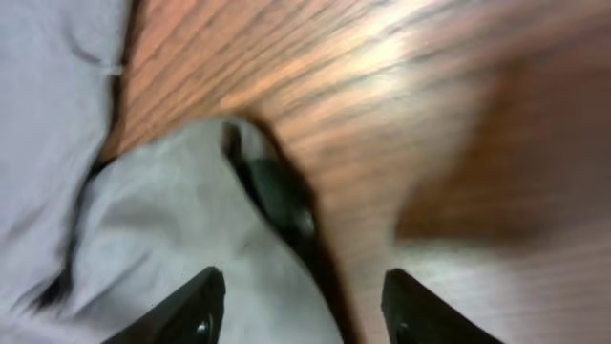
Can you see if the hem at 275,196 is left of the fingertips? -> Yes.
How far forward must the end effector still travel before its fingertips draw level with the hem at 275,196? Give it in cm. Roughly is fine. Number only. -> 3
Along the gripper's forward direction, how far do the fingertips have left to the grey cloth at 163,220? Give it in cm. Roughly is fine. Number only. -> 5
Which way should the end effector shift to line up with the grey cloth at 163,220, left or right? -> left
